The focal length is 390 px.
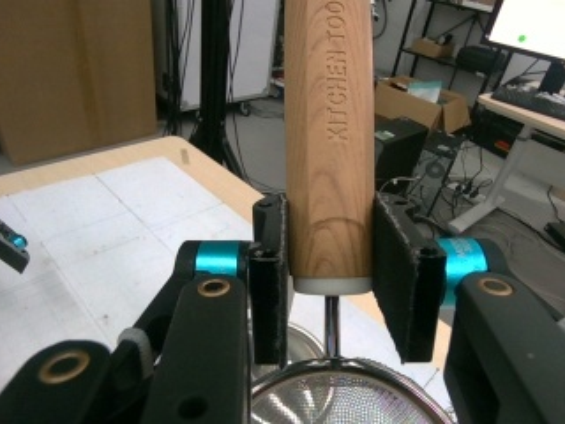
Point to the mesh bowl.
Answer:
(336,398)

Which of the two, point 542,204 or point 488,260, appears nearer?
point 488,260

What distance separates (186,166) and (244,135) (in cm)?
165.1

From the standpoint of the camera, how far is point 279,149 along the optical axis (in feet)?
7.444

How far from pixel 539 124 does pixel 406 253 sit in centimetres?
153.5

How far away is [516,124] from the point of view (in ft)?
8.366

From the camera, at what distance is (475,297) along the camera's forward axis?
0.210 ft

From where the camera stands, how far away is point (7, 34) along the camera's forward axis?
4.930 feet

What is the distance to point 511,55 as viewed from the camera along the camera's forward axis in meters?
2.529

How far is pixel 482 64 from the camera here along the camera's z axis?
262.4 cm

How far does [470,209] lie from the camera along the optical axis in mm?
1869

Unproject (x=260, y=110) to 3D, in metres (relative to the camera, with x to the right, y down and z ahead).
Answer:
(-0.155, -0.718, 2.714)

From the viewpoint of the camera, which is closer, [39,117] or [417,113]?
[39,117]

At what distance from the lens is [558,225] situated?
190.3 centimetres

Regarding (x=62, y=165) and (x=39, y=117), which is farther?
(x=39, y=117)

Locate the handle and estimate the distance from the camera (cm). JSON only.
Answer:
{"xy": [327, 133], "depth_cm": 9.6}

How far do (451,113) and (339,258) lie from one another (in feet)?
9.064

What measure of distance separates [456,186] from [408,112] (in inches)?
27.55

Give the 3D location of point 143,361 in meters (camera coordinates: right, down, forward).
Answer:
(-0.023, 0.025, 0.064)
